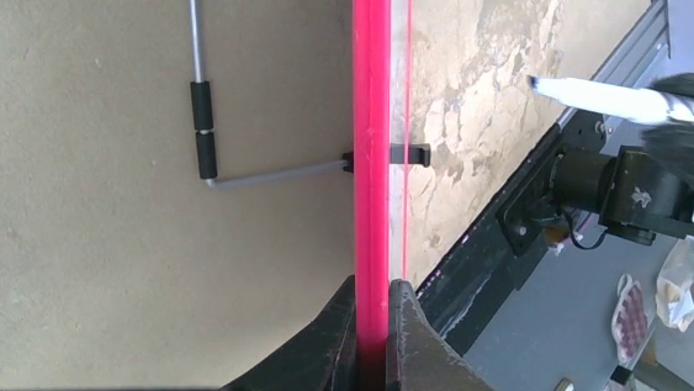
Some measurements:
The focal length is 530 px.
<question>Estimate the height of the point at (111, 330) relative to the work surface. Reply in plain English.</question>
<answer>It's 0.0 centimetres up.</answer>
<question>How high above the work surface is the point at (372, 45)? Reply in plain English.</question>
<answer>Its height is 22.8 centimetres.</answer>
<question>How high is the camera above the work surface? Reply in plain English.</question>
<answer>It's 29.5 centimetres up.</answer>
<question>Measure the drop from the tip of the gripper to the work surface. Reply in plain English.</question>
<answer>The tips are 19.4 centimetres up.</answer>
